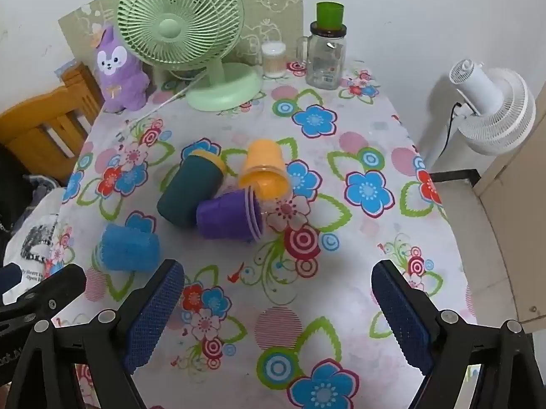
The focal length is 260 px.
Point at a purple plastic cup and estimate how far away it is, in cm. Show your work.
Pixel: (231, 215)
Edges: (224, 193), (232, 239)
Span in pixels = sqrt((232 - 224)^2 + (239 - 193)^2) = 47 px
True span ≈ 5.8 cm
Depth = focal length * true span / span in pixels = 260 * 5.8 / 47 = 32.1 cm
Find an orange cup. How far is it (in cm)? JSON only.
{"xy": [264, 170], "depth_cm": 32.3}
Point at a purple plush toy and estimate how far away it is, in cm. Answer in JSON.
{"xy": [122, 79], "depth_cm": 46.5}
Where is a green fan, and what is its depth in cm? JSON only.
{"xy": [180, 11], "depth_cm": 28.0}
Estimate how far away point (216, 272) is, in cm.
32.7
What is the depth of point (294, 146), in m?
0.437
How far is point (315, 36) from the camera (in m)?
0.432
